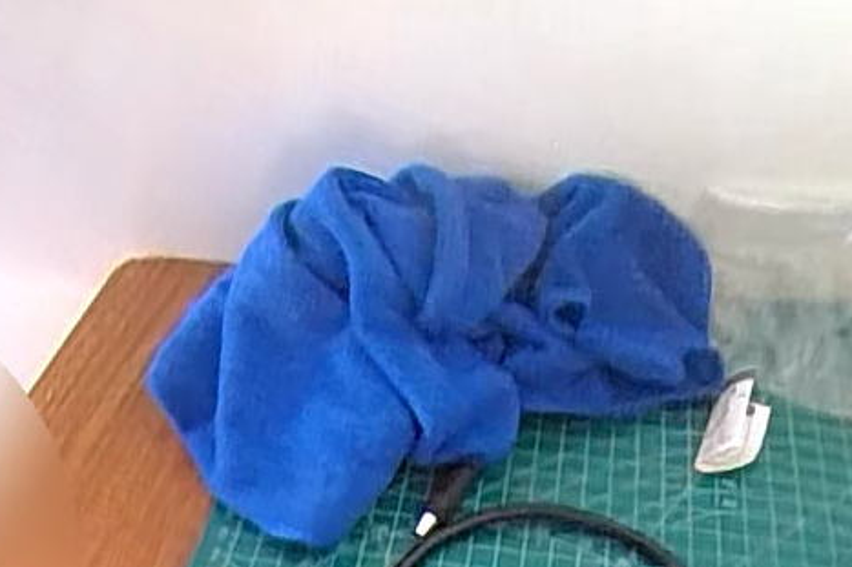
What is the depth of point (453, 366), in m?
0.407
